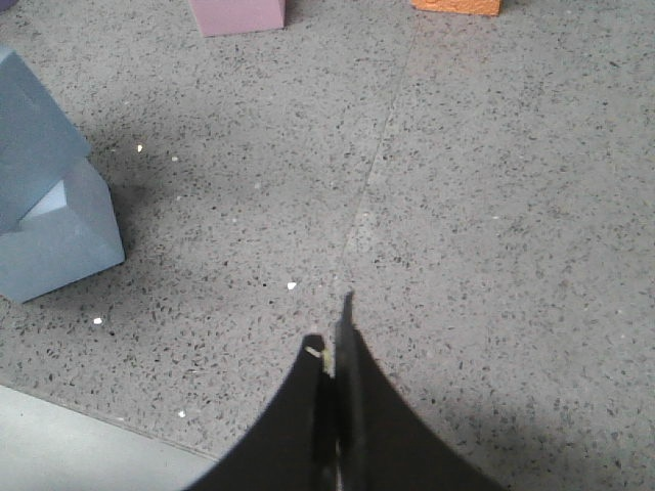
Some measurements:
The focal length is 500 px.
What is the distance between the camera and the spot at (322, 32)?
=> around 14 inches
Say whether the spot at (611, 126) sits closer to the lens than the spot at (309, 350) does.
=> nope
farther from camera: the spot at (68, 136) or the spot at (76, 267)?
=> the spot at (76, 267)
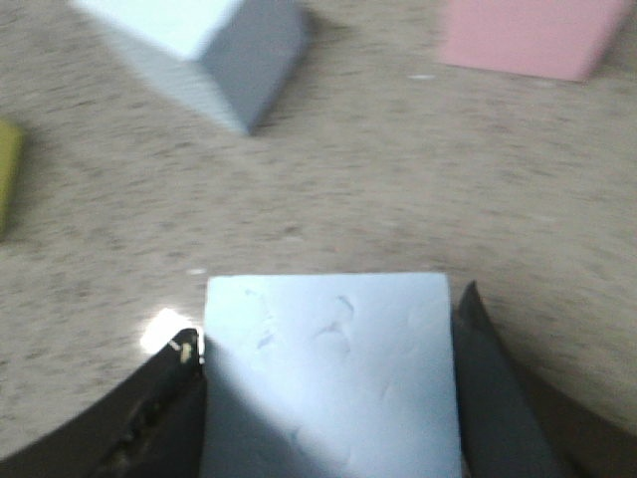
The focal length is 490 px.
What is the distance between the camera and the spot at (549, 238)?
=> around 8 inches
